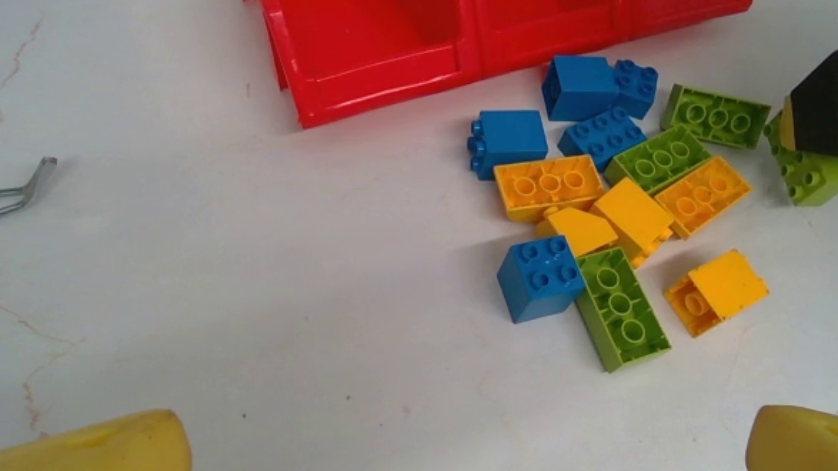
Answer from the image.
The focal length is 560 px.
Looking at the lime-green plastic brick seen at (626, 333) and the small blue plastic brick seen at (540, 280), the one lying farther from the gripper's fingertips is the lime-green plastic brick.
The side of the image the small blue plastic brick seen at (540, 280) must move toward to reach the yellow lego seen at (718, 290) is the right.
